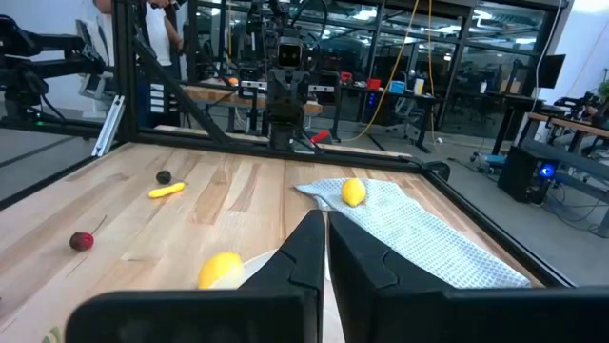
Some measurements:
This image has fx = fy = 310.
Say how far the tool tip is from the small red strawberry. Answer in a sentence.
The distance separating the small red strawberry from the fingertips is 14.2 inches.
